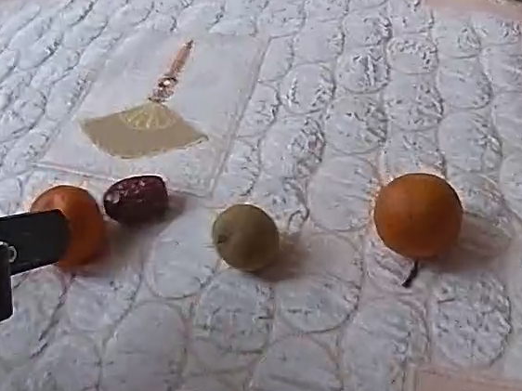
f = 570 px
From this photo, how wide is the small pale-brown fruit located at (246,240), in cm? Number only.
2.6

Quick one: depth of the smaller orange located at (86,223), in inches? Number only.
8.5

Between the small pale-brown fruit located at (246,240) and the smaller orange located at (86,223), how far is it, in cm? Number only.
6.8

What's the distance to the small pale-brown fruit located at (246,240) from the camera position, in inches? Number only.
8.1

